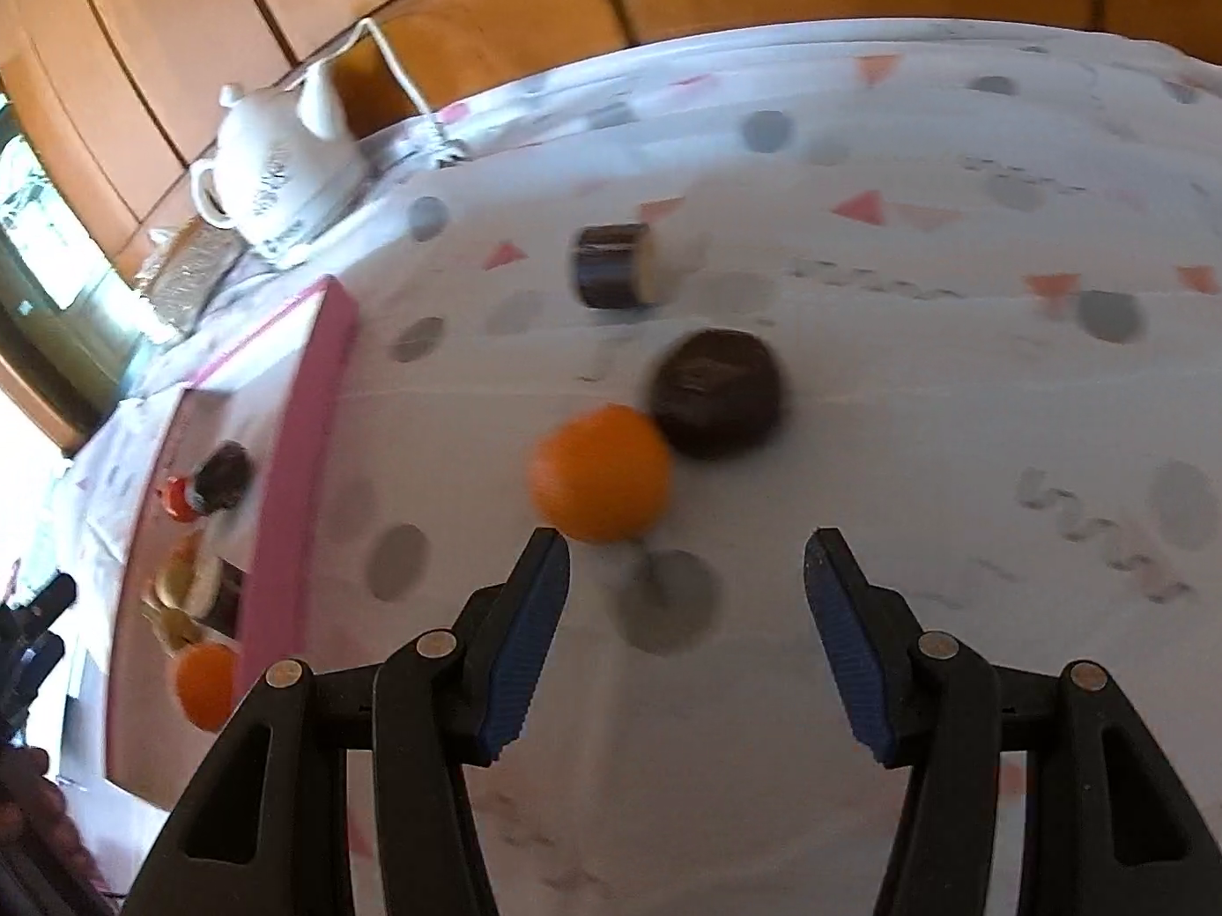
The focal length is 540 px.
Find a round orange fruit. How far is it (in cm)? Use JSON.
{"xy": [601, 473], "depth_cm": 14.0}
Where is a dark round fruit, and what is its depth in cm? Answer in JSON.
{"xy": [719, 389], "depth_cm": 15.8}
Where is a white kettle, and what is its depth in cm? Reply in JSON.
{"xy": [288, 167], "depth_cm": 35.7}
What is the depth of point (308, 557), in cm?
18.0
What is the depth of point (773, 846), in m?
0.093
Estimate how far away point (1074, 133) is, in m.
0.208
